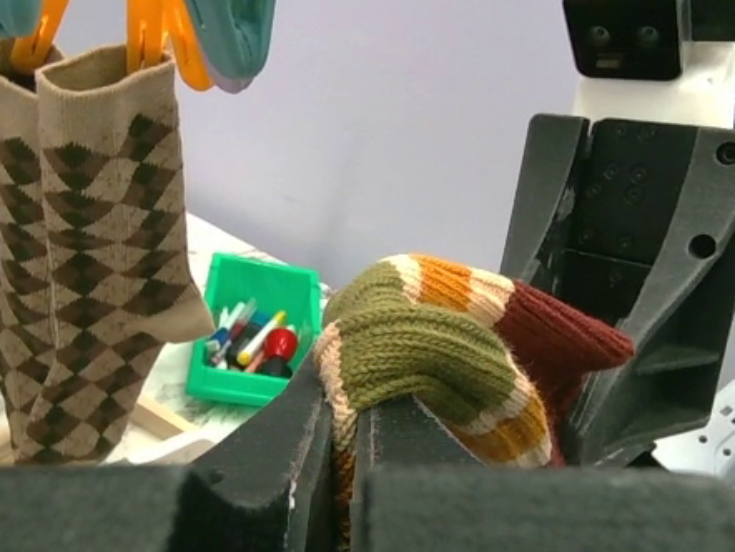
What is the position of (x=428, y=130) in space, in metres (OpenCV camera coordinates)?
(0.076, -0.182, 0.813)

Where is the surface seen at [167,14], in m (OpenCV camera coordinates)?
(-0.086, -0.113, 0.281)

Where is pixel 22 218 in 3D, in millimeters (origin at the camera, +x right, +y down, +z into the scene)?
(-175, -29, 332)

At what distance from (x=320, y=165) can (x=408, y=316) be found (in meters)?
0.805

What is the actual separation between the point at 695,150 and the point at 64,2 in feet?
0.911

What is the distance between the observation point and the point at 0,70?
304mm

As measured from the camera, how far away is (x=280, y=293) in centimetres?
75.5

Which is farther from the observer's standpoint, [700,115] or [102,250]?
[102,250]

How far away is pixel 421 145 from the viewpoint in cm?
82.3

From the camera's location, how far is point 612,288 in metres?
0.228

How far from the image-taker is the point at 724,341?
0.211 metres

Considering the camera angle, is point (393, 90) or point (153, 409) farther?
point (393, 90)

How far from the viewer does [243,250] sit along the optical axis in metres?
0.912

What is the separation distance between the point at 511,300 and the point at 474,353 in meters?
0.043

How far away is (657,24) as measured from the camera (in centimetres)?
21.6

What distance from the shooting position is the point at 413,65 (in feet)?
2.608

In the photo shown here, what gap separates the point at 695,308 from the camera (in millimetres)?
212

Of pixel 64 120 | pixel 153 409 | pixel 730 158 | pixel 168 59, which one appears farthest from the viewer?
pixel 153 409

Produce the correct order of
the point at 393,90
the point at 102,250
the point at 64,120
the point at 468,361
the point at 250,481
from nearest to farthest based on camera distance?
the point at 250,481, the point at 468,361, the point at 64,120, the point at 102,250, the point at 393,90

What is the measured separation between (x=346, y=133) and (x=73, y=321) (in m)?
0.557

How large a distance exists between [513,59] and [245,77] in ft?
2.158

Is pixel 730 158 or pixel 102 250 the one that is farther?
pixel 102 250
